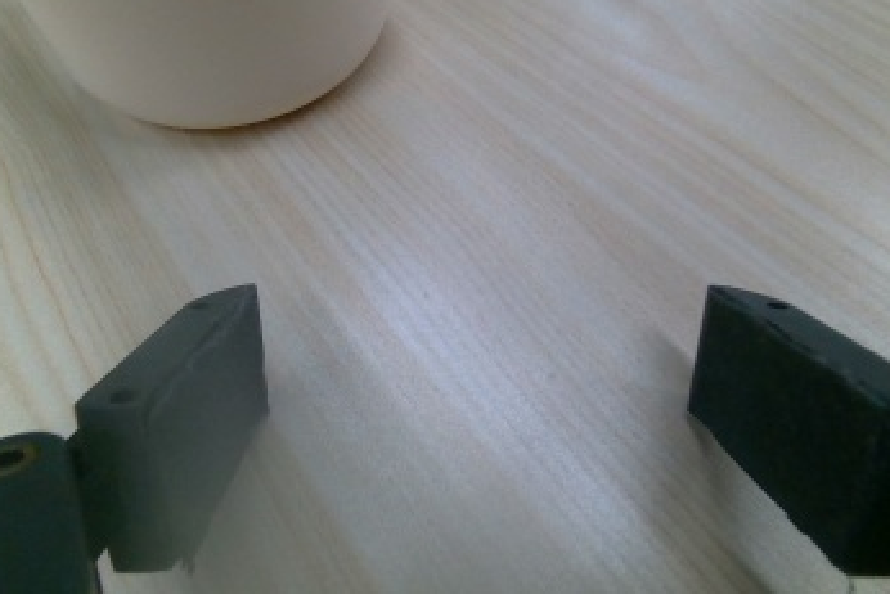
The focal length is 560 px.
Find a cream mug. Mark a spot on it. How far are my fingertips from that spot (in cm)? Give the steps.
Where the fingertips would meet: at (472, 317), depth ≈ 11.2 cm
Cream mug: at (207, 52), depth ≈ 11.2 cm
Forward = object depth − fingertip depth = 11.2 − 11.2 = 0.0 cm
Right of the fingertips ≈ -5.3 cm
Down from the fingertips ≈ -5.3 cm
Total distance = √(forward² + right² + down²) = √(0.0² + (-5.3)² + (-5.3)²) = 7.5 cm
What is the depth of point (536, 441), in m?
0.100
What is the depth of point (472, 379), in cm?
10.5
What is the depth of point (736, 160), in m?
0.131
